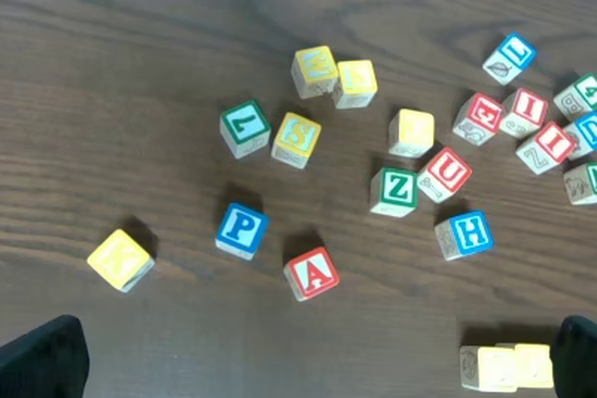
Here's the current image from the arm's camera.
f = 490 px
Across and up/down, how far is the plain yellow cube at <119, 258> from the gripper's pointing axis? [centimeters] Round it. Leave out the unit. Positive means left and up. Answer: 13, -12
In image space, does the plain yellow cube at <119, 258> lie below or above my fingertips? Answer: above
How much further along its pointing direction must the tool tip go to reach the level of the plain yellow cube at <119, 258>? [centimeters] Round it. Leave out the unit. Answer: 20
